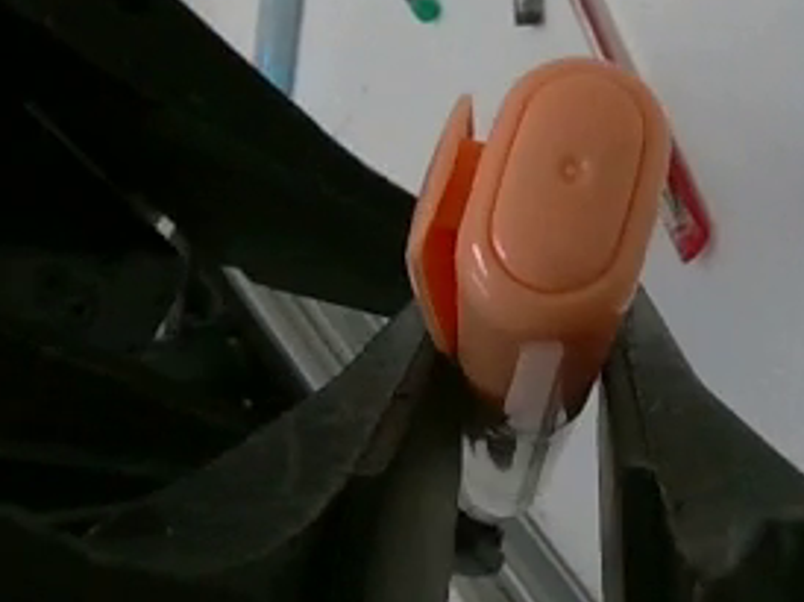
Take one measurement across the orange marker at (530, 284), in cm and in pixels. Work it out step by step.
Actual size: about 2.2 cm
Edges: (408, 243), (619, 314)
Apparent size = sqrt((619 - 408)^2 + (314 - 243)^2) = 223 px
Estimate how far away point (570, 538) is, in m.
0.461
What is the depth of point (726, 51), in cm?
37.5
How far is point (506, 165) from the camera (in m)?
0.103
